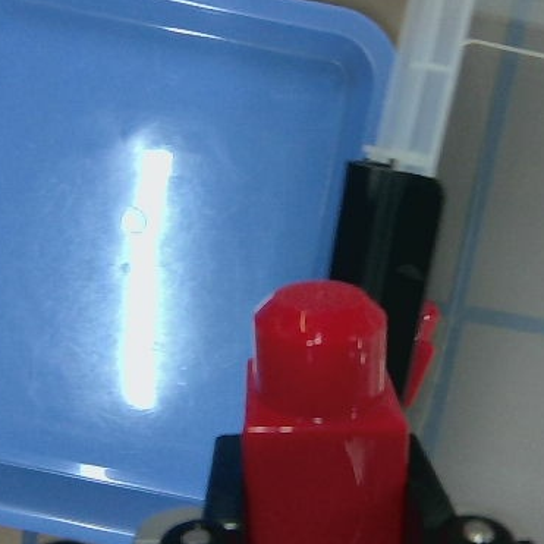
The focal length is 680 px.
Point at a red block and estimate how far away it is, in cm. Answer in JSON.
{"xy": [326, 434], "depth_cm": 13.3}
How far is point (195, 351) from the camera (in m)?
0.409
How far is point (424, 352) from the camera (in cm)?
36.5
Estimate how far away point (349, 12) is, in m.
0.346
